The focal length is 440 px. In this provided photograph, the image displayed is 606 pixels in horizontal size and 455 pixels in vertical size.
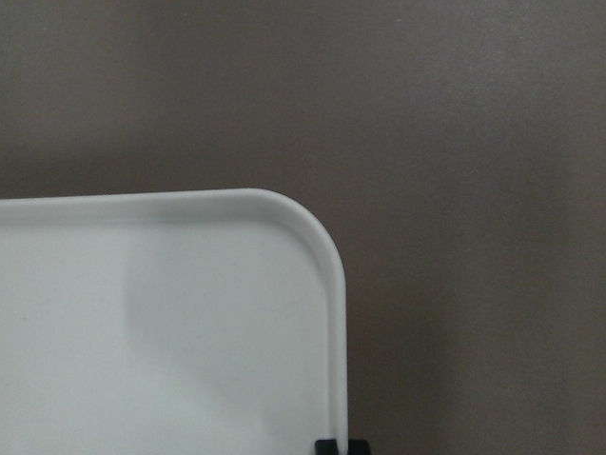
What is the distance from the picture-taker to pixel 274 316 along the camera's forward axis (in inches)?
7.30

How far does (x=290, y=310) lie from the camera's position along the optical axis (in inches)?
7.29

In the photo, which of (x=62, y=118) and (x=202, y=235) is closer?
(x=202, y=235)

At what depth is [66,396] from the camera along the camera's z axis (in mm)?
191

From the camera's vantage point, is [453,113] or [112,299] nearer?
[112,299]

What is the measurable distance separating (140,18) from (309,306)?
199 millimetres

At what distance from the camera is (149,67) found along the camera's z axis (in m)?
0.255

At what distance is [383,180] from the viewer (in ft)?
0.742

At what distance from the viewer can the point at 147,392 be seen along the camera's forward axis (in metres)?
0.187

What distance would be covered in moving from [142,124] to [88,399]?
0.487 ft

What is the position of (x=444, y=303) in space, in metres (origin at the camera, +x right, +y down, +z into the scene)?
(0.070, 0.038, 0.219)

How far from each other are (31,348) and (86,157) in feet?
0.387

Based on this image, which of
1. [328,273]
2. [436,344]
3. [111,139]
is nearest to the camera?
[328,273]

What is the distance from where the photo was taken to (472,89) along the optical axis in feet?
0.721

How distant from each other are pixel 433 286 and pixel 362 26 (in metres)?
0.140

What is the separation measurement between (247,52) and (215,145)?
0.177 ft

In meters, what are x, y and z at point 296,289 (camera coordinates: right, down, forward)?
(-0.003, 0.026, 0.186)

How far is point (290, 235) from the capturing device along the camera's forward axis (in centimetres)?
19.1

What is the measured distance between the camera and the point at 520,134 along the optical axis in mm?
215

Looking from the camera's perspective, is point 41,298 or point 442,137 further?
point 442,137

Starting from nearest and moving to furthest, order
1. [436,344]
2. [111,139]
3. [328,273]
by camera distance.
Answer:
[328,273], [436,344], [111,139]

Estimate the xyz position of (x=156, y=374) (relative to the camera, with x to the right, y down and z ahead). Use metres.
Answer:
(-0.062, 0.063, 0.187)

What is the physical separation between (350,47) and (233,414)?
0.187 m
